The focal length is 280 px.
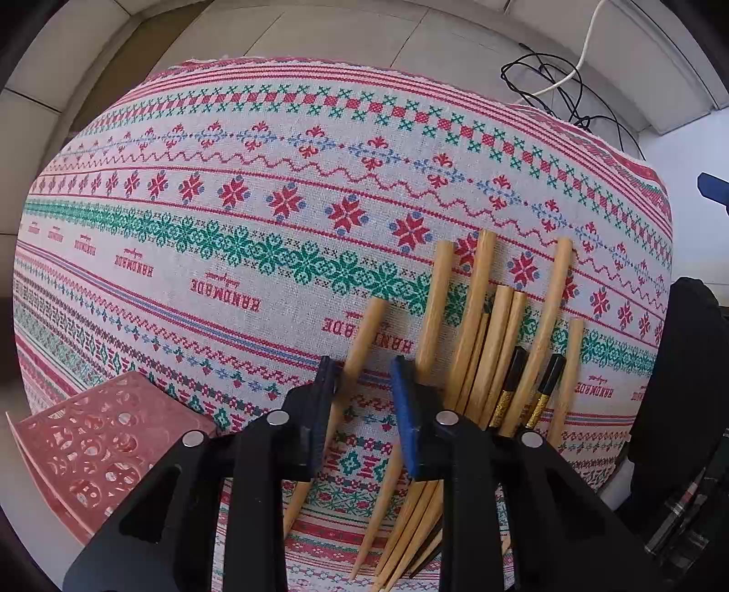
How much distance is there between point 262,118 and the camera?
0.12 metres

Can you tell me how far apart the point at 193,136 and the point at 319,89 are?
75mm

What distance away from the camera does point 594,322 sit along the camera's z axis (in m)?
0.12

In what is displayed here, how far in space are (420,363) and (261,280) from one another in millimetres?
81

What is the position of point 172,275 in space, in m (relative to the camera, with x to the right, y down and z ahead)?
(-0.102, -0.012, 0.124)

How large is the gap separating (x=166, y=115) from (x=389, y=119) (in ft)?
0.47

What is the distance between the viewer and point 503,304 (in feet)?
0.37

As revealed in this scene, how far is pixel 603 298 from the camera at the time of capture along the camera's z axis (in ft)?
0.38

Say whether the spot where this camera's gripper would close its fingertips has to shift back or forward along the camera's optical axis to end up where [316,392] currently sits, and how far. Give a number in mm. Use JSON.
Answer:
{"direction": "back", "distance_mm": 39}

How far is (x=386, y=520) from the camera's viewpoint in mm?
130

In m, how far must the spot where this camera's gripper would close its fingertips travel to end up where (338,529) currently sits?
0.11

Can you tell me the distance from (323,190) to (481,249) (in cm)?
7.4

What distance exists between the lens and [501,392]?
0.12m

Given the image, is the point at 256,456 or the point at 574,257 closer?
the point at 256,456

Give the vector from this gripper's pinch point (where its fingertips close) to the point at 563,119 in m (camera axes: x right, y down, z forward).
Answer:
(0.371, -0.366, 0.212)

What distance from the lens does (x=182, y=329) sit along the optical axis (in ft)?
0.41

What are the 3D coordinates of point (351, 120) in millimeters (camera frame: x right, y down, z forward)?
(-6, -84, 115)

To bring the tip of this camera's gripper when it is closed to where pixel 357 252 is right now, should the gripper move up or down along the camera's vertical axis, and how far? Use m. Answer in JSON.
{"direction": "up", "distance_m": 0.054}

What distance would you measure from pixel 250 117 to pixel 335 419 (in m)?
0.16

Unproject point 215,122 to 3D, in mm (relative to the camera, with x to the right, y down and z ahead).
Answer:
(-83, -97, 117)

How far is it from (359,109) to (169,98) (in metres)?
0.14

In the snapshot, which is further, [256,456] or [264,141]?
[264,141]

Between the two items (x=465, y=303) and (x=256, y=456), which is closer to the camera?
(x=256, y=456)

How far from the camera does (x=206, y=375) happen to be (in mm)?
127

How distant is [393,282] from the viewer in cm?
12.0
